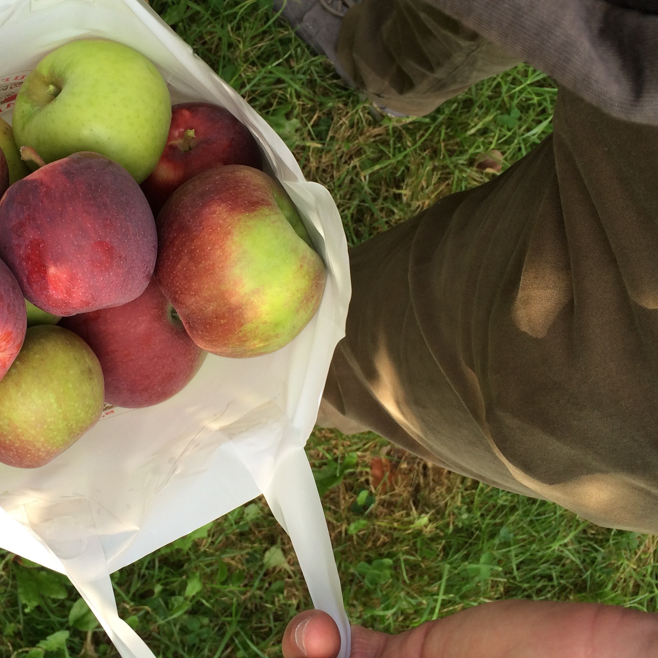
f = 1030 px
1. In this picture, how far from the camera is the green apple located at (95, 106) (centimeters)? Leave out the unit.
47.6
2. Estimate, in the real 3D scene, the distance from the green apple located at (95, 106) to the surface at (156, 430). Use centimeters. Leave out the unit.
17.7
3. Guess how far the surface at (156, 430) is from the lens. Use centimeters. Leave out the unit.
54.8
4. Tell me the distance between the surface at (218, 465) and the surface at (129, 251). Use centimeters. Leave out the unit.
12.3
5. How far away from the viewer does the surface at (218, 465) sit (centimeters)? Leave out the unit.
51.0
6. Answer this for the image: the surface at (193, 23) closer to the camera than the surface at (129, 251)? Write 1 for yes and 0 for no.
0
